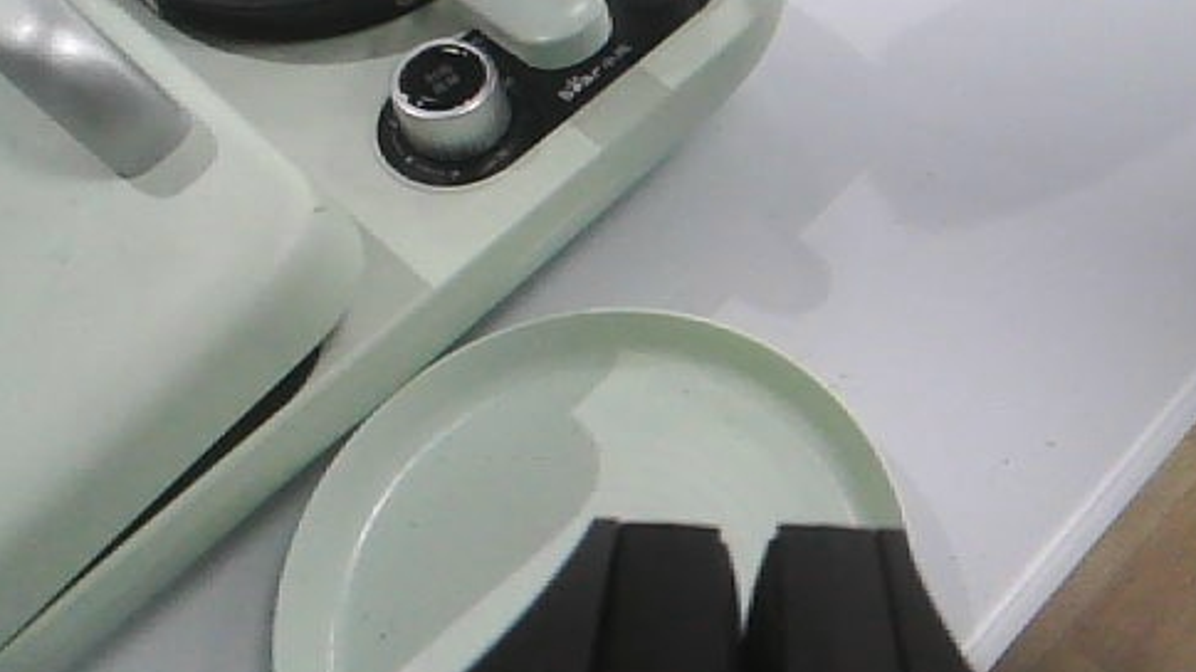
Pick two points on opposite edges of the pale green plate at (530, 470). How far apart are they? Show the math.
Actual size: about 17.4 cm
Edges: (275, 609), (824, 385)
Apparent size = sqrt((824 - 275)^2 + (609 - 385)^2) = 593 px
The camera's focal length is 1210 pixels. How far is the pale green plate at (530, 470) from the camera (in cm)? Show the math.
Distance = focal length * actual size / apparent size = 1210 * 17.4 / 593 = 35.5 cm
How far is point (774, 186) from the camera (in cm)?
44.3
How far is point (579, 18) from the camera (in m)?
0.35
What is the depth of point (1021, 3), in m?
0.48
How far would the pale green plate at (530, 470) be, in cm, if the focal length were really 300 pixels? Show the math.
Distance = focal length * actual size / apparent size = 300 * 17.4 / 593 = 8.8 cm
